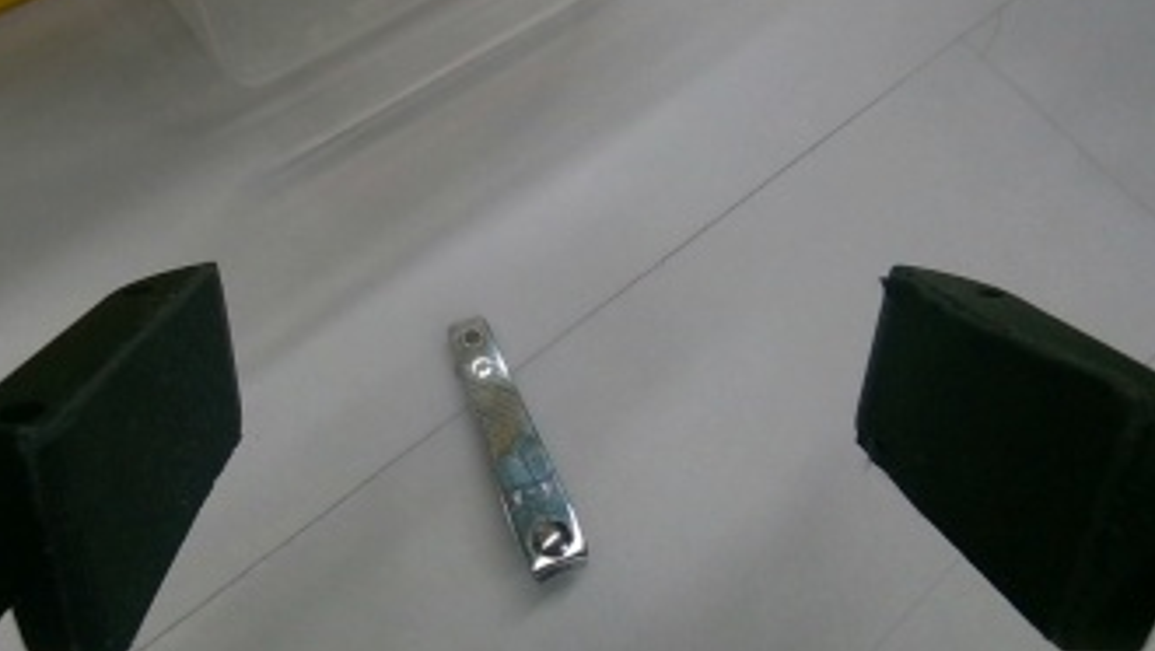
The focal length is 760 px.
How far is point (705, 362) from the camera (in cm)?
17.4
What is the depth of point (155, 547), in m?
0.081
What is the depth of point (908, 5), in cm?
21.4
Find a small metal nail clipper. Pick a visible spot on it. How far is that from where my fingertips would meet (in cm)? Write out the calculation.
Where the fingertips would meet: at (534, 338), depth ~ 10.8 cm
Small metal nail clipper: at (512, 453), depth ~ 15.9 cm
Forward = object depth - fingertip depth = 15.9 - 10.8 = 5.1 cm
Right of the fingertips ~ -0.2 cm
Down from the fingertips ~ 2.2 cm
Straight-line distance = sqrt(forward**2 + right**2 + down**2) = sqrt(5.1**2 + (-0.2)**2 + 2.2**2) = 5.6 cm
